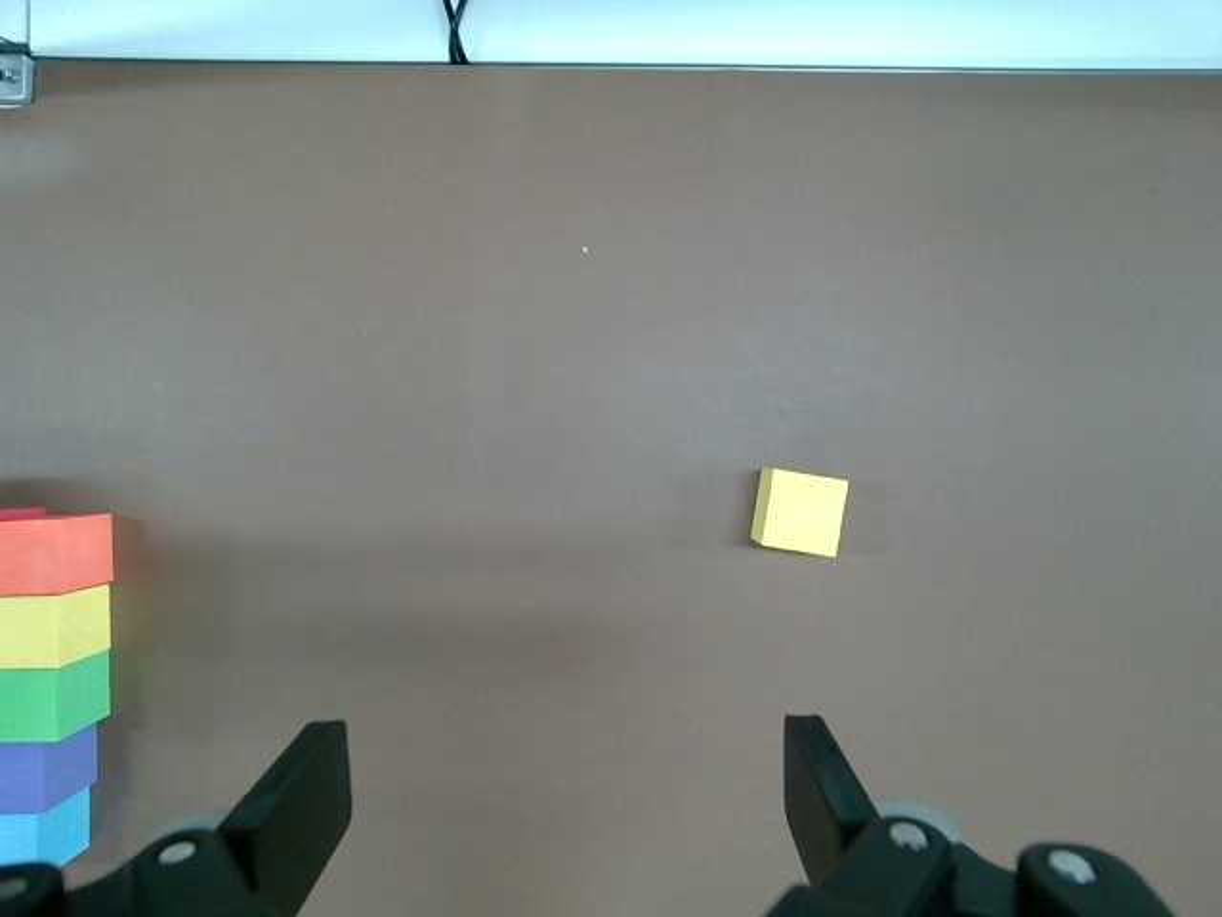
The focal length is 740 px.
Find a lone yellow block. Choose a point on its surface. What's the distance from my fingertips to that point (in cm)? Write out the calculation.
Where the fingertips would meet: at (566, 730), depth: about 16.4 cm
Lone yellow block: at (800, 512), depth: about 58.7 cm
Forward = object depth - fingertip depth = 58.7 - 16.4 = 42.3 cm
Right of the fingertips: about 15.8 cm
Down from the fingertips: about -1.9 cm
Distance = sqrt(forward^2 + right^2 + down^2) = sqrt(42.3^2 + 15.8^2 + (-1.9)^2) = 45.2 cm
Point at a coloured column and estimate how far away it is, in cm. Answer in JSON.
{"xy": [56, 669], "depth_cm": 60.4}
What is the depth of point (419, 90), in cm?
65.3
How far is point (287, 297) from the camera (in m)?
0.659
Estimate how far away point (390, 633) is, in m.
0.660
